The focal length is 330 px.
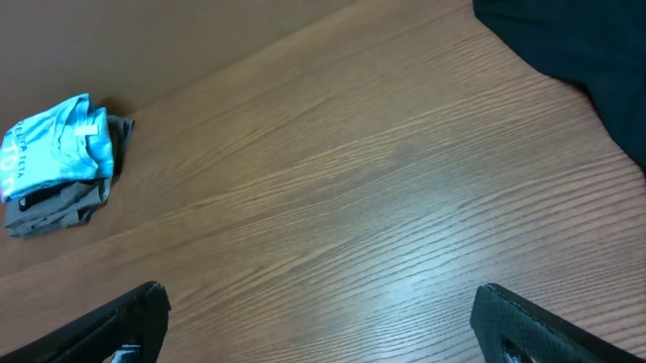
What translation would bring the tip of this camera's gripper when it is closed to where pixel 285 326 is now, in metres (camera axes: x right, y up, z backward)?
(-0.047, -0.164, -0.349)

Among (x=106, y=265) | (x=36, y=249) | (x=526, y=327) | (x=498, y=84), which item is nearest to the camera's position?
(x=526, y=327)

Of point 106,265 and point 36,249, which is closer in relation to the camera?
point 106,265

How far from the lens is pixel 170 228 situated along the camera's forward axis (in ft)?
2.027

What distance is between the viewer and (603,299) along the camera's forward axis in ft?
1.081

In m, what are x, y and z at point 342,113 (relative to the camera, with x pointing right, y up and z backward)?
(0.041, 0.120, -0.587)

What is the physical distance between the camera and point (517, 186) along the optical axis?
414 mm

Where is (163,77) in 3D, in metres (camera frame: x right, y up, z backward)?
(-0.387, 0.255, -0.804)

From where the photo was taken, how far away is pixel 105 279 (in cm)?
62.0

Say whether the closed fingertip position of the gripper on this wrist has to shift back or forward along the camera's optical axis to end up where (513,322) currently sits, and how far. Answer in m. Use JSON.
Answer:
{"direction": "back", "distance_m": 0.019}

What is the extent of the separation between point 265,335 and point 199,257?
0.190m

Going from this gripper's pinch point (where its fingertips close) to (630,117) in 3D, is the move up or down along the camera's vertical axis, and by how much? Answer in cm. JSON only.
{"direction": "up", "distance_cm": 11.0}

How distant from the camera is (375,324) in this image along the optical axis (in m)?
0.401

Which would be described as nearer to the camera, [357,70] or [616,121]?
[616,121]

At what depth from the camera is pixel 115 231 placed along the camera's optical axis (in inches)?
26.53

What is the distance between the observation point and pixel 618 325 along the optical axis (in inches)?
12.48

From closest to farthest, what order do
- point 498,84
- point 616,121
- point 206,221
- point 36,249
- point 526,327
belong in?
point 526,327 → point 616,121 → point 498,84 → point 206,221 → point 36,249

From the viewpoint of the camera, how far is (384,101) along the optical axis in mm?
564

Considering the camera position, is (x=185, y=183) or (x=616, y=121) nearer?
(x=616, y=121)

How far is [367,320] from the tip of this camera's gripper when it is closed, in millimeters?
347

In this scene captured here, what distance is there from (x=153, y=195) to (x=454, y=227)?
1.919 feet

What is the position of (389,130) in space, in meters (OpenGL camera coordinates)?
(0.112, 0.080, -0.531)

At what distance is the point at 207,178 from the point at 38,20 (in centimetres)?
46.4

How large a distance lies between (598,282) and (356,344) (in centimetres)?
26.9

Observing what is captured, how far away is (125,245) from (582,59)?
0.822 metres

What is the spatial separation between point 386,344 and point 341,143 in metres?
0.311

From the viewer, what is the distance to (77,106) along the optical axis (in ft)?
2.379
